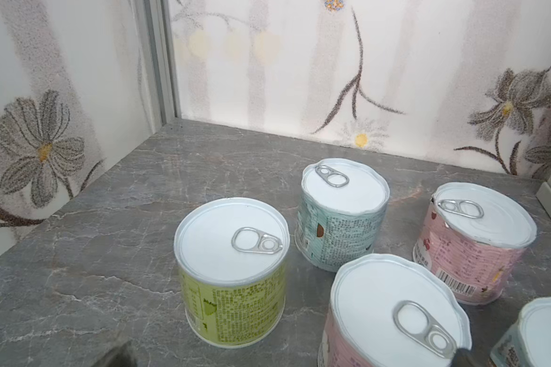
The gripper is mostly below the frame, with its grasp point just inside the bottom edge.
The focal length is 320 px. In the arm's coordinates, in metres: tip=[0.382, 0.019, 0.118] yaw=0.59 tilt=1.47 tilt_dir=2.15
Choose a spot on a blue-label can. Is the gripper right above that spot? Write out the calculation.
Blue-label can: pixel (343, 189)
Where the gripper would land: below the picture
Offset right in the picture ≈ 0.052 m
Offset up in the picture ≈ 0.165 m
Picture right, in the arm's axes = (cos(yaw), sin(yaw)) = (cos(0.59), sin(0.59)) = (0.831, 0.556)
Picture up, in the arm's axes = (-sin(yaw), cos(yaw)) = (-0.556, 0.831)
Move = offset right · picture right + offset up · picture up = 0.052 · (0.831, 0.556) + 0.165 · (-0.556, 0.831) = (-0.049, 0.166) m
Target = tip + move = (0.382, 0.019) + (-0.049, 0.166) = (0.333, 0.185) m
Length of the move = √((-0.049)² + 0.166²) = 0.173 m
Lined up (within 0.02 m)? 0.173 ≥ 0.02, so no
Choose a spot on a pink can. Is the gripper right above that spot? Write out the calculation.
Pink can: pixel (479, 231)
Where the gripper would land: below the picture
Offset right in the picture ≈ 0.147 m
Offset up in the picture ≈ 0.124 m
Picture right, in the arm's axes = (cos(yaw), sin(yaw)) = (cos(0.59), sin(0.59)) = (0.831, 0.556)
Picture up, in the arm's axes = (-sin(yaw), cos(yaw)) = (-0.556, 0.831)
Move = offset right · picture right + offset up · picture up = 0.147 · (0.831, 0.556) + 0.124 · (-0.556, 0.831) = (0.053, 0.185) m
Target = tip + move = (0.382, 0.019) + (0.053, 0.185) = (0.435, 0.204) m
Length of the move = √(0.053² + 0.185²) = 0.192 m
Lined up (within 0.02 m)? 0.192 ≥ 0.02, so no
